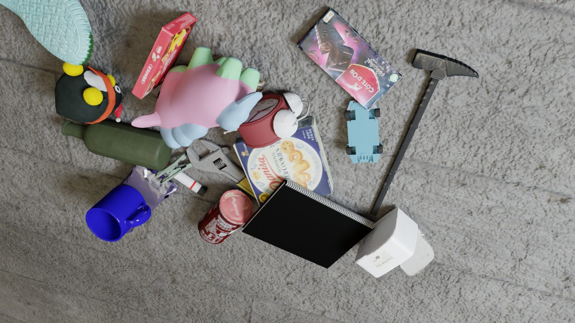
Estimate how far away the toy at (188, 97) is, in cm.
64.9
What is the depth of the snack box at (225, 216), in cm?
83.2
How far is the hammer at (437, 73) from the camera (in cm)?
69.3
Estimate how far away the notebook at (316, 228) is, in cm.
78.2
